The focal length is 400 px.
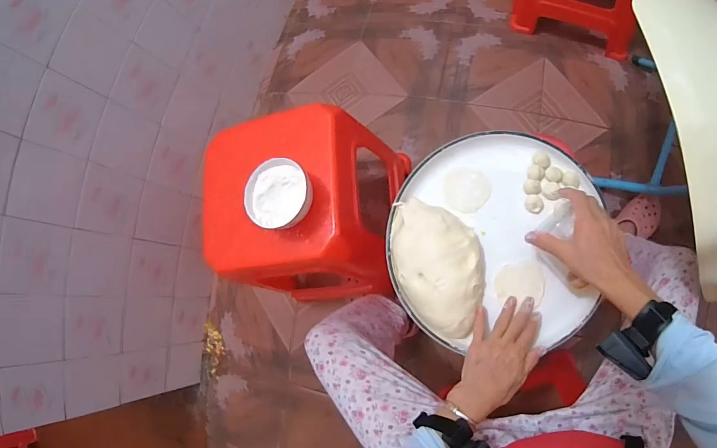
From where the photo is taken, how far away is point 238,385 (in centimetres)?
119.6

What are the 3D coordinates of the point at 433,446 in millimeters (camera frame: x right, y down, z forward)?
(76, 245, 385)

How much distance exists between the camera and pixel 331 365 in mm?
579

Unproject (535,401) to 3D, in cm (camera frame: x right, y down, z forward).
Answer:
(51.2, 52.2, 100.6)

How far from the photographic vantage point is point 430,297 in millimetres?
526

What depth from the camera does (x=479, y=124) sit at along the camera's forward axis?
3.601ft

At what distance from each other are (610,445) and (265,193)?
61.4cm

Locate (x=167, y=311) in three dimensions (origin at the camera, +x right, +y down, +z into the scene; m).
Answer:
(-0.575, 0.237, 1.064)

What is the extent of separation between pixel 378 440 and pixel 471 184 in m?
0.403

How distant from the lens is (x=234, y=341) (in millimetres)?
1222

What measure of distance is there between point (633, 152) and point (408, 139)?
26.53 inches

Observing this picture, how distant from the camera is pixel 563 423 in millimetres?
451

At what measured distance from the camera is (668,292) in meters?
0.453

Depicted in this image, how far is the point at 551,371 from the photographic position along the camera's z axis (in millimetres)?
790

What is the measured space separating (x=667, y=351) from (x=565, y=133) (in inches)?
34.28

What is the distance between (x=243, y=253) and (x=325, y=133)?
249 mm

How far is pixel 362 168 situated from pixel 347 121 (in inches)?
17.55

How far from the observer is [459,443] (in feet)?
1.296
